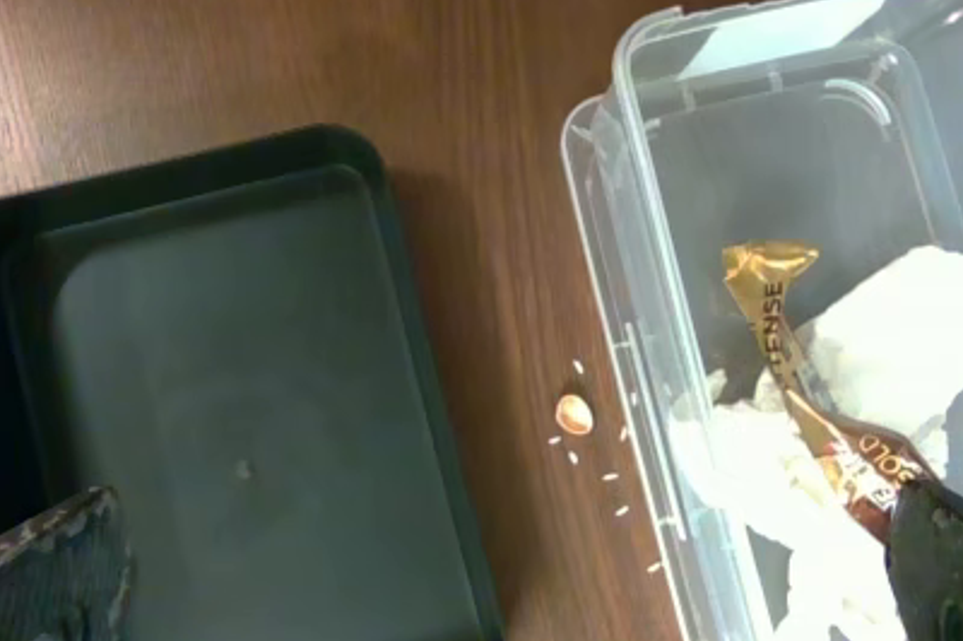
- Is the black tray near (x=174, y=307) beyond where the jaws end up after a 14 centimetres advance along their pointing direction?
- yes
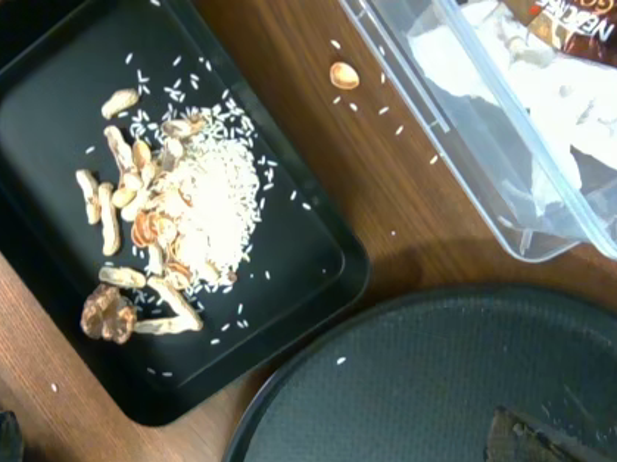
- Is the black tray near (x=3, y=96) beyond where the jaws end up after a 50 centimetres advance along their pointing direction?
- no
